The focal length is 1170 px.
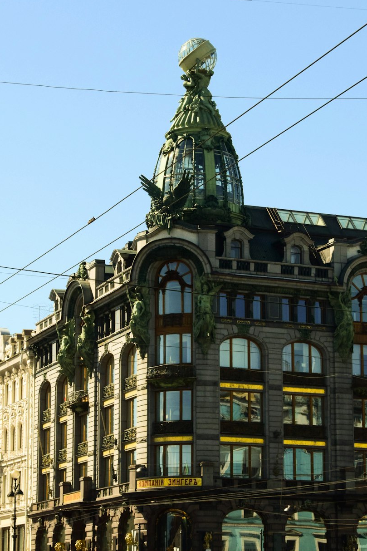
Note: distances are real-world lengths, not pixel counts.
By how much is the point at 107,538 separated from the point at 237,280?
19530 millimetres

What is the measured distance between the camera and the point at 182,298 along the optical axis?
72.7 m

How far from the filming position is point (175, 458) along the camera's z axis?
2789 inches

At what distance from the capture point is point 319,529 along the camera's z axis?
7202cm

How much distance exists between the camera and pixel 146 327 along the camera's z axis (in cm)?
7285

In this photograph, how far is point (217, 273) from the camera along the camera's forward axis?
72.1 metres

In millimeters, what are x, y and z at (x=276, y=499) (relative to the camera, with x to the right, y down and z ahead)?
(5675, 13633, 71094)

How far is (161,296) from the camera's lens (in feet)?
240

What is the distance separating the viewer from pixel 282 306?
244 ft

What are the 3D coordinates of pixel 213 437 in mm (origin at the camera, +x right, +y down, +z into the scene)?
(1809, 9801, 70429)

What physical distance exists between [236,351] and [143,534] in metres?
12.5

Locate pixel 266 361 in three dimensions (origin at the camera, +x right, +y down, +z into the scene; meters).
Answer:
(5.21, 5.36, 73.16)

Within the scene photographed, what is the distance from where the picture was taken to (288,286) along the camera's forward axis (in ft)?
243

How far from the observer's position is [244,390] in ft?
238

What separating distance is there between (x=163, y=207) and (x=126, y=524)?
66.1 ft

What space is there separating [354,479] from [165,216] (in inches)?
797

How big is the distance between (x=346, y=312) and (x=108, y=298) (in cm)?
1609

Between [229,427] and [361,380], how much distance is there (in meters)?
9.66
